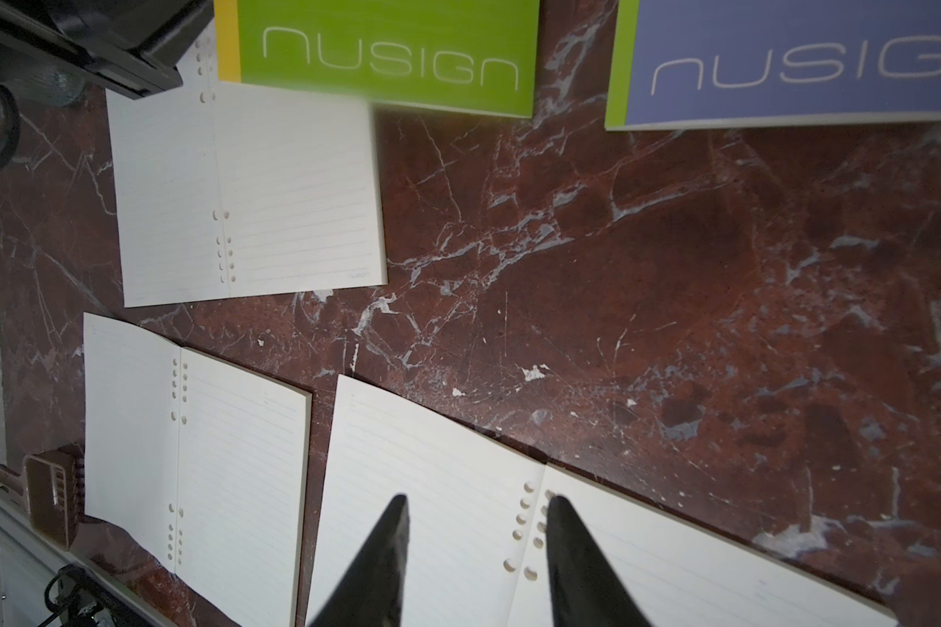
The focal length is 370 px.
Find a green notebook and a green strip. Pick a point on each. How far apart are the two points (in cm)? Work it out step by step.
Green notebook: at (420, 36), depth ≈ 17.6 cm
Green strip: at (626, 82), depth ≈ 17.4 cm
Difference in the image plane ≈ 9.9 cm
Depth difference = 17.6 − 17.4 = 0.2 cm
Straight-line distance = √(difference in the image plane² + depth difference²) = √(9.9² + 0.2²) = 9.9 cm
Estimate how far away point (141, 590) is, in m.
0.390
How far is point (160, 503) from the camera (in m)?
0.356
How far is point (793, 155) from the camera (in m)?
0.159
